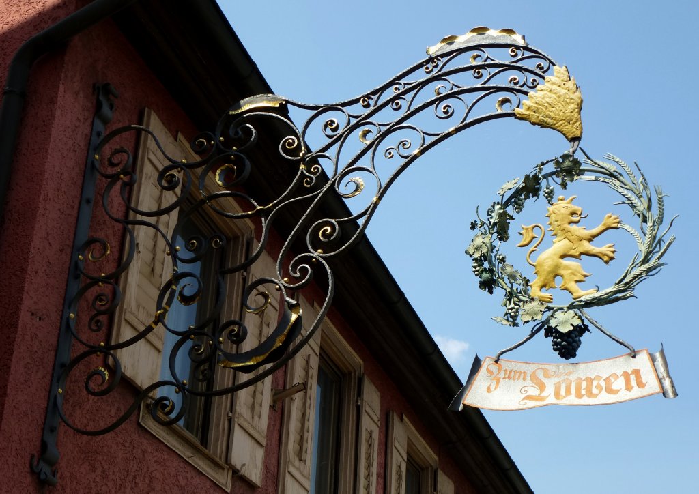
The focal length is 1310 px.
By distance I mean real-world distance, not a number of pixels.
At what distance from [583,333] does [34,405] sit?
2627 mm

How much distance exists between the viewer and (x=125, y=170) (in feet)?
21.9

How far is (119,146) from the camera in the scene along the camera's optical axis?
24.8 ft

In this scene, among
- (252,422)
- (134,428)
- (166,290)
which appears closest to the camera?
(166,290)

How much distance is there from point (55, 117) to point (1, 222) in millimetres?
677

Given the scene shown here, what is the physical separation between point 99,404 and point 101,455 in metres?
0.26

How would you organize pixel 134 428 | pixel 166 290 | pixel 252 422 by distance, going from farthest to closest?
pixel 252 422, pixel 134 428, pixel 166 290

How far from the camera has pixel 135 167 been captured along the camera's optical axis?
782cm

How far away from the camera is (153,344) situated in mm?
7707

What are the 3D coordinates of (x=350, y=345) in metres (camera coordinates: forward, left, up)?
(11.34, -0.01, -0.85)

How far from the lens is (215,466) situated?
834 cm

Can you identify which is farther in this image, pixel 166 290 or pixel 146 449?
pixel 146 449

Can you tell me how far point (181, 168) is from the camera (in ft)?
21.7

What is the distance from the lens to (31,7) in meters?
7.21

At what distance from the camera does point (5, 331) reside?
614 cm

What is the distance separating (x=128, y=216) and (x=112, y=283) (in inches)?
55.4

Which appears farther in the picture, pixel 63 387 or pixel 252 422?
pixel 252 422

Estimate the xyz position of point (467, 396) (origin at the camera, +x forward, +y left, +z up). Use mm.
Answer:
(6621, -593, -755)

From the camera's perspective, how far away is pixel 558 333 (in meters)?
6.32

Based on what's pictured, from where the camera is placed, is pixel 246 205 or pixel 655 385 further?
pixel 246 205

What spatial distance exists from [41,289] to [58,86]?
47.0 inches

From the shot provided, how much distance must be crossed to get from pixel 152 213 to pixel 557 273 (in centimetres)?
201

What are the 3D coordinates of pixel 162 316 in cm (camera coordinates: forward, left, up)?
(625, 89, -33)
